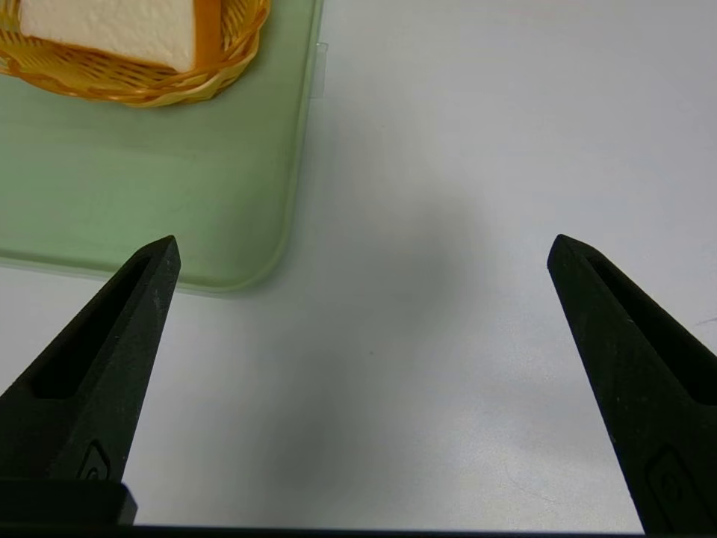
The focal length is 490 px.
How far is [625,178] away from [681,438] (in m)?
0.190

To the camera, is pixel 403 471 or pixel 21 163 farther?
pixel 21 163

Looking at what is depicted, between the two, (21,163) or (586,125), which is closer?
(586,125)

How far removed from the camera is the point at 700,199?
228mm

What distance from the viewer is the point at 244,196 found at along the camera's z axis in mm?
254

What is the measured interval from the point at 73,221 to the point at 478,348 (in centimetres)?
23.1

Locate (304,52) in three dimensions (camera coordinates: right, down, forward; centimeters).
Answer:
(-2.9, -11.6, 25.7)

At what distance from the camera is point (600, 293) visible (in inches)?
3.80

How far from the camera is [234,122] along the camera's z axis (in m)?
0.258

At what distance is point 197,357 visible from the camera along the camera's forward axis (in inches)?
9.84

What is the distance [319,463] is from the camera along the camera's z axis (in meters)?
0.236

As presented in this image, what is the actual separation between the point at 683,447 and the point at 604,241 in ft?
0.580

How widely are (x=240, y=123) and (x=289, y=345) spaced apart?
122 mm

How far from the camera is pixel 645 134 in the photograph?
0.234 metres

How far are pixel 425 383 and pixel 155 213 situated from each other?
0.169 m

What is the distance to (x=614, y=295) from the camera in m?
0.096

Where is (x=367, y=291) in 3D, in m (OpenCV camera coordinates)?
(0.004, 0.011, 0.242)

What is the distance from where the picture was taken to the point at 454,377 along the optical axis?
23.3 cm

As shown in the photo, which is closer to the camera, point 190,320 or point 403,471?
point 403,471

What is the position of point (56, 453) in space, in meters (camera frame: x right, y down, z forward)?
(-0.038, 0.023, 0.058)

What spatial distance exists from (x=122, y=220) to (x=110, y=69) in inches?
3.14
